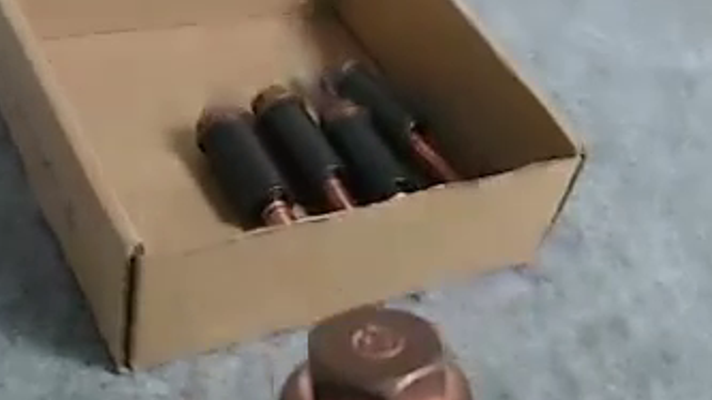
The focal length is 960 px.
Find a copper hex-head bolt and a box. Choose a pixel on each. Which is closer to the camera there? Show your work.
Copper hex-head bolt: at (373, 386), depth ≈ 10.0 cm
Box: at (347, 272), depth ≈ 28.8 cm
Comparison: 10.0 < 28.8
Closer to the camera: copper hex-head bolt
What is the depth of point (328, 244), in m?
0.27
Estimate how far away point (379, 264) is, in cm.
29.4
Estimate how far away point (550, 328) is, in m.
0.32
